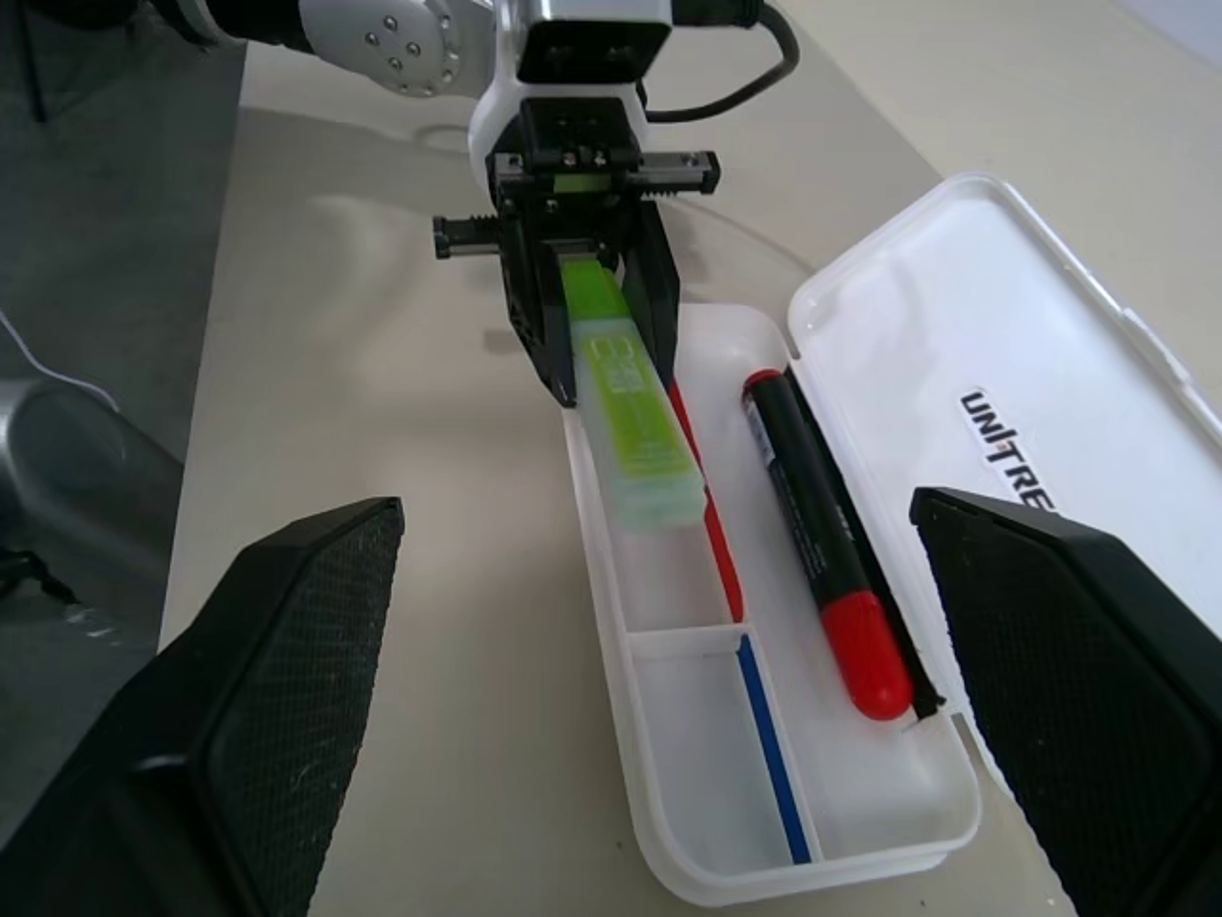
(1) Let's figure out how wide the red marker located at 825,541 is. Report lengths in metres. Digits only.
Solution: 0.018
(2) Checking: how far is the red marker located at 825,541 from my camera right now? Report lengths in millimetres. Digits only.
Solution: 238
